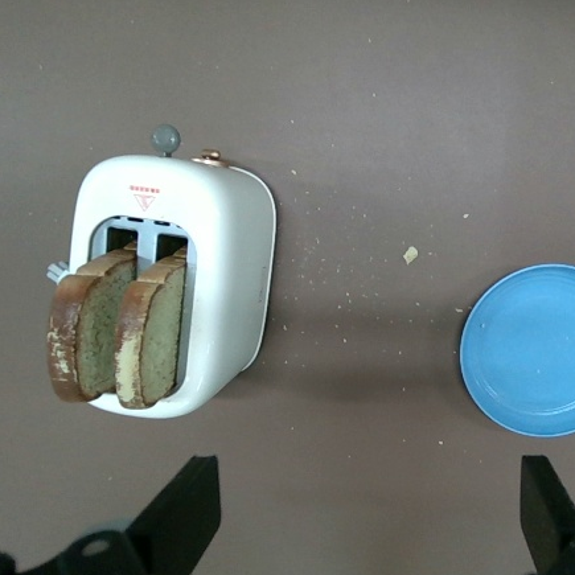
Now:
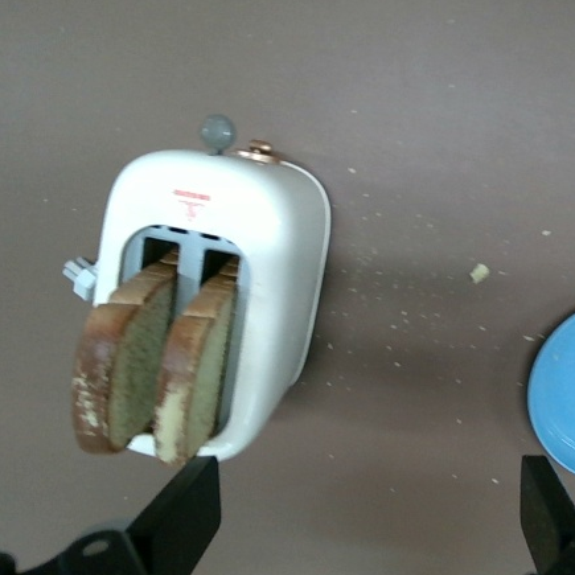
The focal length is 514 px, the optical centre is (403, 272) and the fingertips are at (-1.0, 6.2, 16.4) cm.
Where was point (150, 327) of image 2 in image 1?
[112, 297]
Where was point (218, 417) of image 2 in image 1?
[176, 376]
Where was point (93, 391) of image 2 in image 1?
[63, 343]
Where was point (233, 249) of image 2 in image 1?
[181, 232]
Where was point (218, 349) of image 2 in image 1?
[172, 315]
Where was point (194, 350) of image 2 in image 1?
[144, 306]
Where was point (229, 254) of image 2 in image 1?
[178, 237]
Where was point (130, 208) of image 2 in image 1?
[94, 203]
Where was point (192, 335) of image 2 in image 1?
[143, 294]
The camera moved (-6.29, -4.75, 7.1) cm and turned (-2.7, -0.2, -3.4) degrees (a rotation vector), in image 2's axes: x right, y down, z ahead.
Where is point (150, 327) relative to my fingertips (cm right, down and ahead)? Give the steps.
Match in image 1: (112, 297)
Lens distortion: small
Corrected for the turn = (112, 297) rotated by (2.7, 0.2, 3.4) degrees = (114, 256)
Parallax in y = 256 - 327 = -71 px
Pixels from centre = 256 - 272 = -16 px
Depth = (focal length × move down - pixels from centre × move ahead) / parallax = (514 × (-4.75) - (-16) × 7.1) / (-71) = (-2441.5 - (-113.6)) / (-71) = -2327.9 / (-71) = 32.8 cm
Right of the camera ≈ -16.3 cm
Down from the camera ≈ 3.5 cm
Offset = (right, down, depth) - fingertips = (-16.3, 3.5, 32.8) - (-1.0, 6.2, 16.4) = (-15.3, -2.7, 16.4) cm
Between the fingers? no
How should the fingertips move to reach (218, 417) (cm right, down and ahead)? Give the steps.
Match in image 1: (176, 376)
Lens distortion: small
Corrected for the turn = (176, 376) rotated by (2.7, 0.2, 3.4) degrees = (175, 337)
Parallax in y = 337 - 417 = -80 px
Pixels from centre = 337 - 272 = 65 px
Depth = (focal length × move down - pixels from centre × move ahead) / parallax = (514 × (-4.75) - 65 × 7.1) / (-80) = (-2441.5 - 461.5) / (-80) = -2903 / (-80) = 36.3 cm
Right of the camera = (x - centre x) × depth / focal length = (218 - 403) × 36.3 / 514 = -13.1 cm
Down from the camera = (y - centre y) × depth / focal length = (417 - 272) × 36.3 / 514 = 10.2 cm
Offset = (right, down, depth) - fingertips = (-13.1, 10.2, 36.3) - (-1.0, 6.2, 16.4) = (-12.1, 4.0, 19.9) cm
Between the fingers? no
